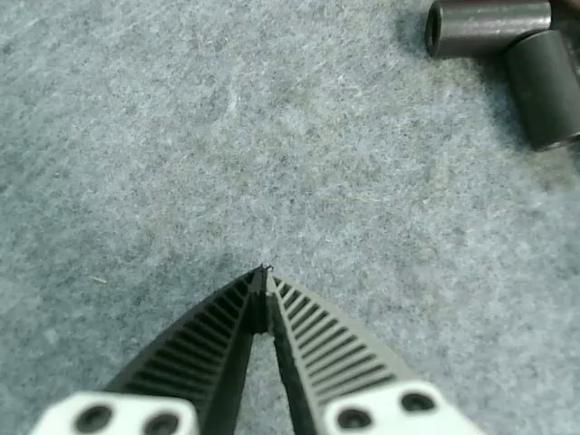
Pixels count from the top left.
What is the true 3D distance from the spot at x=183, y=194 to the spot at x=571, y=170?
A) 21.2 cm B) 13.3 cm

B

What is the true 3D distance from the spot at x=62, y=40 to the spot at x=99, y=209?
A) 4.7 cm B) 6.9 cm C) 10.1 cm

B

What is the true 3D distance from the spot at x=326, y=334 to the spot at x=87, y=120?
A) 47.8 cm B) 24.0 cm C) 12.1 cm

C

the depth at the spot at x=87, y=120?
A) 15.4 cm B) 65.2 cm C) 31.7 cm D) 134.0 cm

A

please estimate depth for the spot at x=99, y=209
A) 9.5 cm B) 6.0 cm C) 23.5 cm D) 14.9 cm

D

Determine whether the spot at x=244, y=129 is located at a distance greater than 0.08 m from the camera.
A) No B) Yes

B

